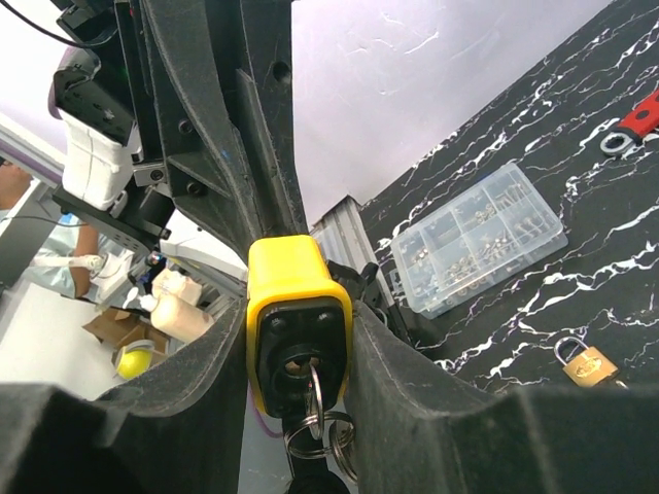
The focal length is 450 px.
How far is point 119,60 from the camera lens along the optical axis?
0.268m

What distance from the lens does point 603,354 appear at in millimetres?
444

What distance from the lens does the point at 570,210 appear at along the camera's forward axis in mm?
554

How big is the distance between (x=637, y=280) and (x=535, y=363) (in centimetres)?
13.0

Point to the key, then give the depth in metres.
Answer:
[314, 389], 0.121 metres

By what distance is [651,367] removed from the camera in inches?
16.29

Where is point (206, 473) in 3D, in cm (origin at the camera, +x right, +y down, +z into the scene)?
(-2.1, 4.0, 7.6)

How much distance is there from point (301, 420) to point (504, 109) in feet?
2.368

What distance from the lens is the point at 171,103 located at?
182mm

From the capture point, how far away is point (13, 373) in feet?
6.903

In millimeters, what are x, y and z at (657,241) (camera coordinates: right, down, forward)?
(334, -6, 470)

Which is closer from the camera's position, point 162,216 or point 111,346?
point 162,216

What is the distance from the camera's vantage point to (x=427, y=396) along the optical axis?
0.234 feet

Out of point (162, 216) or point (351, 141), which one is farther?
point (351, 141)

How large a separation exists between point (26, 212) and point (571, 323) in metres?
0.969

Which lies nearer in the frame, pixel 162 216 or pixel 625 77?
pixel 162 216

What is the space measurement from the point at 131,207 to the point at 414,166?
499 mm

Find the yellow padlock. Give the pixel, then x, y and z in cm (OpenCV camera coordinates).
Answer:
(297, 309), at (-0.9, 1.6, 11.6)

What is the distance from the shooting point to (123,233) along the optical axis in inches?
19.16
